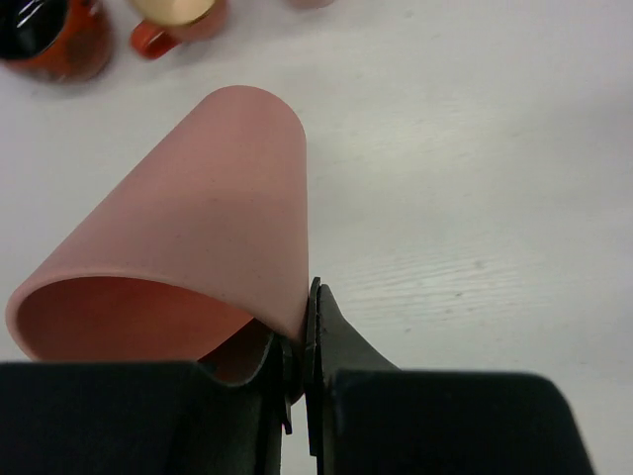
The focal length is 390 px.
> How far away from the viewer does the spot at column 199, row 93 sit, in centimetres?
29.2 centimeters
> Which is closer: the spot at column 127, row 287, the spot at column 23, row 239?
The spot at column 127, row 287
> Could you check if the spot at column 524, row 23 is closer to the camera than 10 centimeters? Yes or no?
No
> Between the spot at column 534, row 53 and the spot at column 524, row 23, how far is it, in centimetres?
2.4 centimeters
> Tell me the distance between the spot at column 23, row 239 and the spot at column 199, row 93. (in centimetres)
18.2 centimeters
